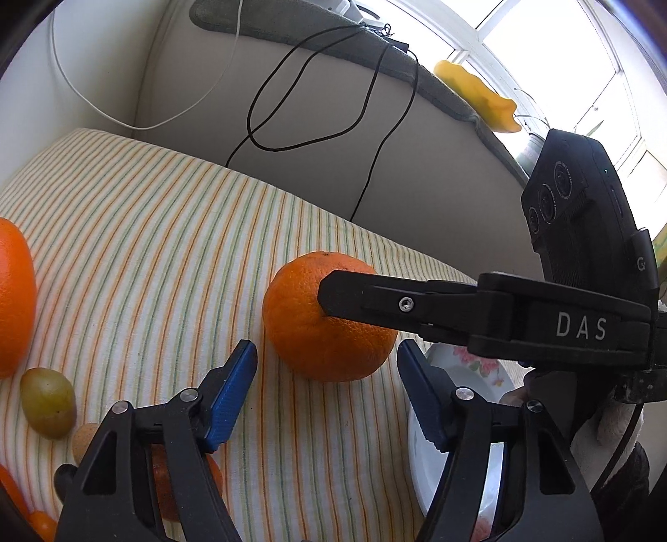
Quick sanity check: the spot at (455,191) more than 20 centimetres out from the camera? Yes
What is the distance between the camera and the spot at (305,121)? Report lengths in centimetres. 28.5 centimetres
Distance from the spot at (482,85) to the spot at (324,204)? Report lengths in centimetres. 33.3 centimetres
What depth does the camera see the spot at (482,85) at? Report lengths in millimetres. 254 millimetres
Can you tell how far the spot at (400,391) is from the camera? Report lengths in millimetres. 167 millimetres
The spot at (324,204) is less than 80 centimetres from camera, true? Yes
